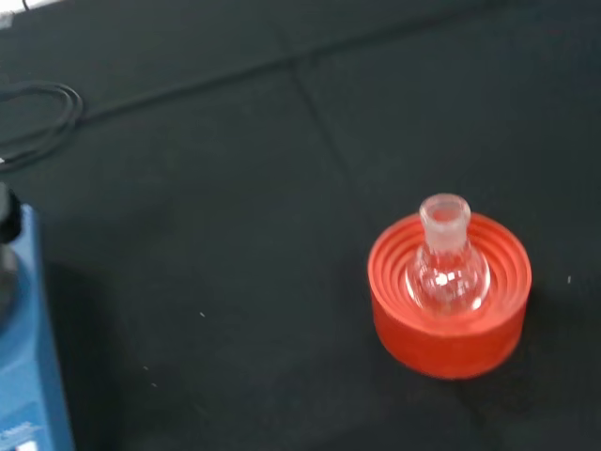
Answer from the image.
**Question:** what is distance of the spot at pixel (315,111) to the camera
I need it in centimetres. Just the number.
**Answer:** 55.2

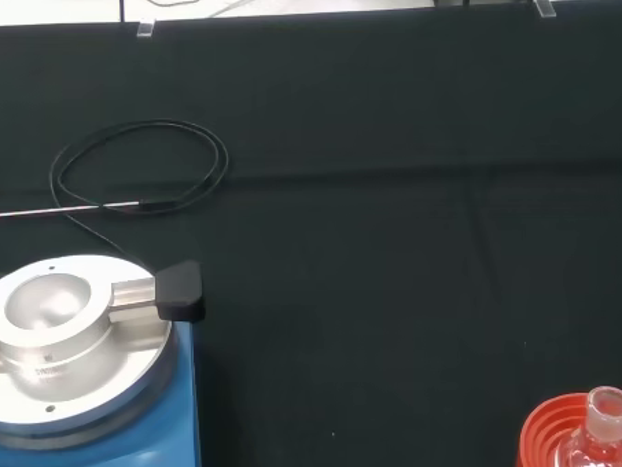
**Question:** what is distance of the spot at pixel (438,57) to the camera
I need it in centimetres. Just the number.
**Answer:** 96.0

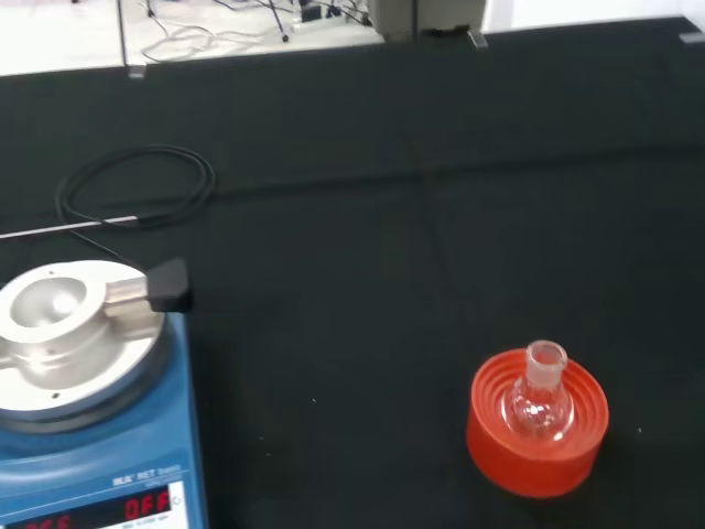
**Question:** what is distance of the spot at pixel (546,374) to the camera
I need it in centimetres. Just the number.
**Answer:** 44.3

